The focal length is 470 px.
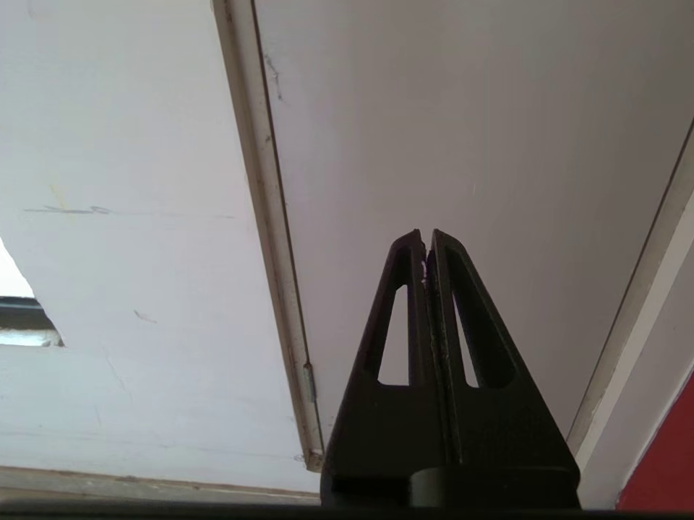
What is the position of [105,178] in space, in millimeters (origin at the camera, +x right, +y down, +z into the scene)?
(-321, -108, 654)

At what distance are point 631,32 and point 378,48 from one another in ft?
0.890

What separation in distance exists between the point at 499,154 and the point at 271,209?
320 millimetres

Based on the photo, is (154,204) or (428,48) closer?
(428,48)

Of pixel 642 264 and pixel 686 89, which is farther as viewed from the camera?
pixel 642 264

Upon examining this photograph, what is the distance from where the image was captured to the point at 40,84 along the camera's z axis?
58.8cm

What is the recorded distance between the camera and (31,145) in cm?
64.1

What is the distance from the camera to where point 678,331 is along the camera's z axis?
657 mm

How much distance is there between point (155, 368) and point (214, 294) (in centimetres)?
24.9

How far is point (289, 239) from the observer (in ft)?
2.332

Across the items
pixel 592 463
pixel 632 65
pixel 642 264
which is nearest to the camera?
pixel 632 65

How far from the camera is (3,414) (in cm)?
107.2

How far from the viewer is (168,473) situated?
3.733 feet

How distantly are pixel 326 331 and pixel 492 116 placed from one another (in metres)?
0.448

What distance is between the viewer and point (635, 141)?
546 millimetres

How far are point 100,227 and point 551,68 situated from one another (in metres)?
0.638

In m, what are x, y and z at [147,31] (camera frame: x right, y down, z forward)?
(-0.216, -0.249, 0.531)

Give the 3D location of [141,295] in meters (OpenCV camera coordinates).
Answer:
(-0.329, 0.058, 0.781)

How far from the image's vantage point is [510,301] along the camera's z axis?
0.718 meters

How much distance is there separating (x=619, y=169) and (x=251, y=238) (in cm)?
49.6

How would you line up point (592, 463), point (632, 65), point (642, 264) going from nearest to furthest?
point (632, 65) → point (642, 264) → point (592, 463)

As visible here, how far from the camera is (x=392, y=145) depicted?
59.7 centimetres

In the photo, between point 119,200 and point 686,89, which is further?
point 119,200
